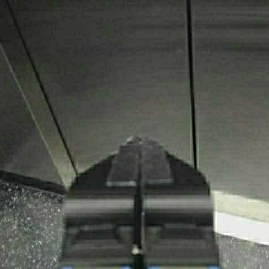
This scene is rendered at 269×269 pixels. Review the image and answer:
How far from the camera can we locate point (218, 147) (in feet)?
2.639

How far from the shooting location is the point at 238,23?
0.559 meters

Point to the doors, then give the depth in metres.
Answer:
(118, 73), 0.746 metres

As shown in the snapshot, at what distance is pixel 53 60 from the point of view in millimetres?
793

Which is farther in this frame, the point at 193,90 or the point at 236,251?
the point at 236,251

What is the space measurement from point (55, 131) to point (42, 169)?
0.245m

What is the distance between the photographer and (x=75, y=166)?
1.115m

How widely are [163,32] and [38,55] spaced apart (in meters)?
0.314

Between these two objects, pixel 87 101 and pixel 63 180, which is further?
pixel 63 180

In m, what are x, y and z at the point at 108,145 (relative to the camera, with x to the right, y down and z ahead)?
(-0.070, 0.029, 0.965)

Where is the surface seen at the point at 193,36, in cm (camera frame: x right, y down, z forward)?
(10.2, -16.9, 60.7)

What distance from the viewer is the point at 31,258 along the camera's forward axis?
110.9cm

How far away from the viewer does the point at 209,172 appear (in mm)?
886

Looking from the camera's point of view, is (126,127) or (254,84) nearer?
(254,84)

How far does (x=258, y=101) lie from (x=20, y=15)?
1.631 ft

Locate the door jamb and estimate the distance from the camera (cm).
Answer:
(33, 98), 92.9 cm

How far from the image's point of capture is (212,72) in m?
0.653

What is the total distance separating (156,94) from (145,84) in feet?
0.107

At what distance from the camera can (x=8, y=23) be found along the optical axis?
75.8 centimetres
